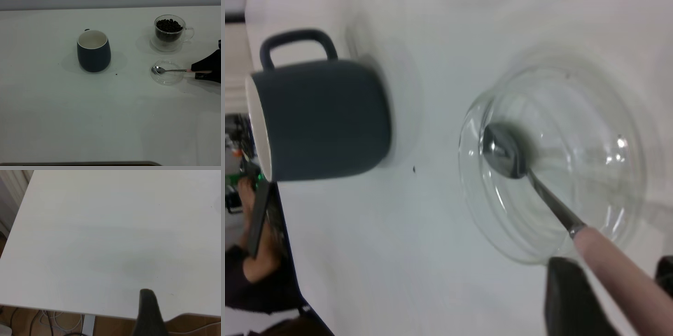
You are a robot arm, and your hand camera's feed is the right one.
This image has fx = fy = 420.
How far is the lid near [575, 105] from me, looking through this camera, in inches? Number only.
6.5
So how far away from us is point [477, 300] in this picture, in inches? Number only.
10.3
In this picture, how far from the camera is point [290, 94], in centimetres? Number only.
27.9
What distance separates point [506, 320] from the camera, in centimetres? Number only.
23.8
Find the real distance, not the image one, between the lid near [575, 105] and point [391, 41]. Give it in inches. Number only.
6.4
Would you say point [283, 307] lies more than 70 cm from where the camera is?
yes
